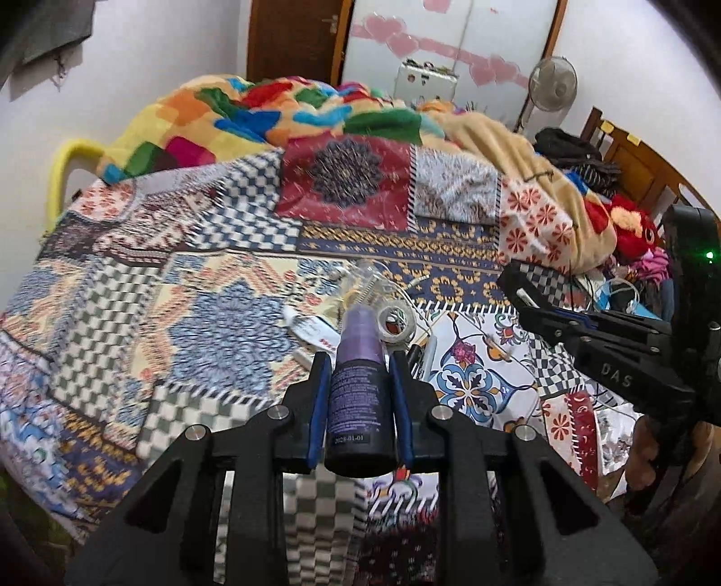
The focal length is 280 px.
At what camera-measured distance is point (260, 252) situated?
0.32m

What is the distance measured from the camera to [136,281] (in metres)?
0.27

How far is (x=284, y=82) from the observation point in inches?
24.45

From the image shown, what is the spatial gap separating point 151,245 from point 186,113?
39.0cm

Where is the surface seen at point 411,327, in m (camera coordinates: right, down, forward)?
(0.046, 0.033, 0.250)

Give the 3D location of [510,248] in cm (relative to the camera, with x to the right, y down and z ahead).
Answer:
(24.9, -7.1, 41.1)

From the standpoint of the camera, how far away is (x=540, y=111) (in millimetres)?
1369

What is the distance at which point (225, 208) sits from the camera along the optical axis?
0.36 metres

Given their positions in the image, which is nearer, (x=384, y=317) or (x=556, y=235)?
(x=384, y=317)

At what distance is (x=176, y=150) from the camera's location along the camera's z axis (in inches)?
16.87

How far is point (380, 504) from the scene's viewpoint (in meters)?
0.17

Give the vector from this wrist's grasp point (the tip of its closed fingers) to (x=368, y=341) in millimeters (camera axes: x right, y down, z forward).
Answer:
(3, -13, -12)

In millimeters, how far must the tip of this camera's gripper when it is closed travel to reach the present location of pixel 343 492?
129

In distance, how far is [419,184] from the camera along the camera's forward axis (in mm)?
411

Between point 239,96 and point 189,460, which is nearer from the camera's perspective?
point 189,460

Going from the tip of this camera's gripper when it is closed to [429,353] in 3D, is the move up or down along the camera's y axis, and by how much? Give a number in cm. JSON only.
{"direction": "down", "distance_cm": 2.7}

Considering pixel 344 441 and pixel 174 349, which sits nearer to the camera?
pixel 344 441

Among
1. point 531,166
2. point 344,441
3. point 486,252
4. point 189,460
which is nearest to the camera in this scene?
point 189,460

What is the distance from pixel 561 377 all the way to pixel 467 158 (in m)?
0.40

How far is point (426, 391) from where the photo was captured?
0.09m

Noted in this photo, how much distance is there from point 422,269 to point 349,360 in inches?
9.65

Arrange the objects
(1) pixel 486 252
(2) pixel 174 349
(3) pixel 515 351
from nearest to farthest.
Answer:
(2) pixel 174 349 → (3) pixel 515 351 → (1) pixel 486 252

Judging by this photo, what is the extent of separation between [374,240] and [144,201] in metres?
0.47

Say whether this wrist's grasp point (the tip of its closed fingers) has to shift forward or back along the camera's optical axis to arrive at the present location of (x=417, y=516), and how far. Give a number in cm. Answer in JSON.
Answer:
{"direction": "forward", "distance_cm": 3.5}

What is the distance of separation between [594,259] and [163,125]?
43.10 inches

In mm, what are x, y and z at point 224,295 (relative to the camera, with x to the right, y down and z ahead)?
(-148, 4, 273)

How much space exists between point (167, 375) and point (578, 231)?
77.6 centimetres
